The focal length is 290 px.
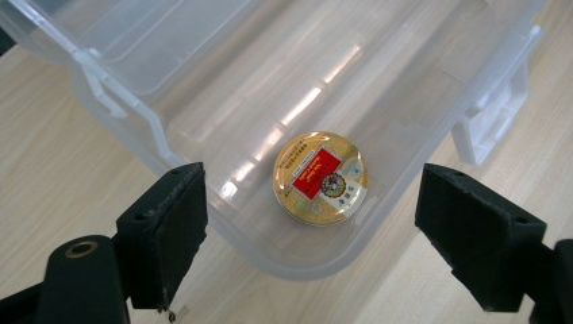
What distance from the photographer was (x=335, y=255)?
0.222m

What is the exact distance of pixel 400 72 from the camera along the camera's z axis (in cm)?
26.6

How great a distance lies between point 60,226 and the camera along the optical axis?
24.0cm

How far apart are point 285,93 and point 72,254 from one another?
0.225m

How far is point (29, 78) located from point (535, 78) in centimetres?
47.3

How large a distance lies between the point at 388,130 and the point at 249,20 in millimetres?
173

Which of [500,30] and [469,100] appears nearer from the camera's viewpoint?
[469,100]

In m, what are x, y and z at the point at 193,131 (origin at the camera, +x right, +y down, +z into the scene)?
(-0.082, -0.027, 0.259)

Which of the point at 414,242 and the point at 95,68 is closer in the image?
the point at 95,68

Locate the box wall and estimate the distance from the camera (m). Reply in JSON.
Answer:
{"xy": [284, 259], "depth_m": 0.223}

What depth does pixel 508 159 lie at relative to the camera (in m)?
0.238

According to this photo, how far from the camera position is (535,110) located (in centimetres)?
25.0

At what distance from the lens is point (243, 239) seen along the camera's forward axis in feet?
0.752

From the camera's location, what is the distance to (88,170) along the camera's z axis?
9.94 inches

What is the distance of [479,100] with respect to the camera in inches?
5.86

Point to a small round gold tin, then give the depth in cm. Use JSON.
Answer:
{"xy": [320, 177], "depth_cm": 21.5}

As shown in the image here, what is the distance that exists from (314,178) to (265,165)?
0.166 feet

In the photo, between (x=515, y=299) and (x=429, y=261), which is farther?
(x=429, y=261)

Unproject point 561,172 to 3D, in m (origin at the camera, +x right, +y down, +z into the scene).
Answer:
(0.220, 0.008, 0.233)
